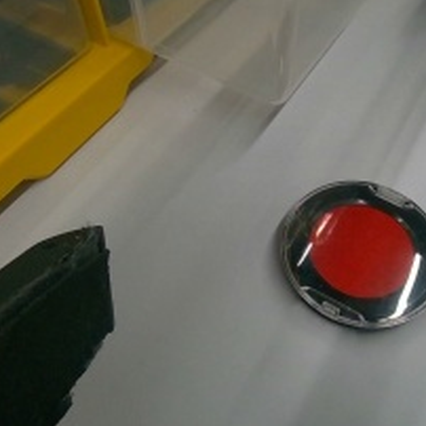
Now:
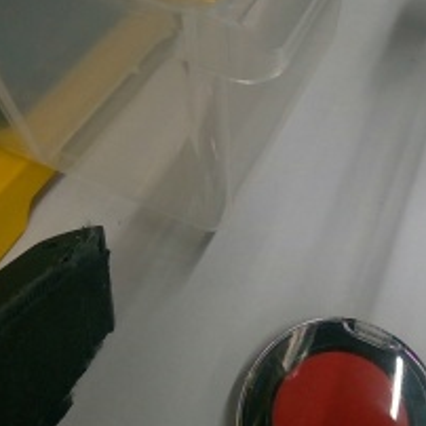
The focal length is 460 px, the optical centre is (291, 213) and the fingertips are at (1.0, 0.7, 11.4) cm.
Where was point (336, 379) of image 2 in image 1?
[361, 223]
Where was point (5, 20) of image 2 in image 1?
out of view
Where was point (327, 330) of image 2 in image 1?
[356, 189]
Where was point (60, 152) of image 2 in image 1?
[160, 45]
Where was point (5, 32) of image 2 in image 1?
out of view
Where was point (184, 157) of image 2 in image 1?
[264, 49]
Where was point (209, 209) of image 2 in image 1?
[280, 86]
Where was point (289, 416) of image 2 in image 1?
[323, 245]
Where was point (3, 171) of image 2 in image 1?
[114, 54]
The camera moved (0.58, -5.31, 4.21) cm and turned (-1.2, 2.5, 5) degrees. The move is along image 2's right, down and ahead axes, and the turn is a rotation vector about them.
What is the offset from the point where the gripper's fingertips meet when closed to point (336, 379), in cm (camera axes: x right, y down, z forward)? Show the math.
Same point in image 1: (361, 223)
Lens distortion: small
With the camera's turn undone = (361, 223) rotated by (1.2, -2.5, -5) degrees = (341, 208)
Shift in y = 208 - 379 = -171 px
Pixels from centre = 208 - 213 = -5 px
Depth = (focal length * move down - pixels from centre * move ahead) / shift = (460 * (-5.31) - (-5) * 4.21) / (-171) = (-2442.6 - (-21.05)) / (-171) = -2421.55 / (-171) = 14.2 cm
Right of the camera = (x - centre x) * depth / focal length = (336 - 291) * 14.2 / 460 = 1.4 cm
Down from the camera = (y - centre y) * depth / focal length = (379 - 213) * 14.2 / 460 = 5.1 cm
From the fingertips = (right, down, depth) - fingertips = (1.4, 5.1, 14.2) - (1.0, 0.7, 11.4) = (0.4, 4.4, 2.8) cm
If I closed now, would that point be between the fingertips? no
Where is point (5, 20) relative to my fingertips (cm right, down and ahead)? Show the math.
Same point in image 1: out of view, so can't triangulate
Depth by eye: about 10.9 cm
Right of the camera = (x - centre x) * depth / focal length = (5 - 291) * 10.9 / 460 = -6.8 cm
Down from the camera = (y - centre y) * depth / focal length = (20 - 213) * 10.9 / 460 = -4.6 cm
From the fingertips = (right, down, depth) - fingertips = (-6.8, -4.6, 10.9) - (1.0, 0.7, 11.4) = (-7.8, -5.3, -0.5) cm
If I closed now, would that point be between the fingertips? no
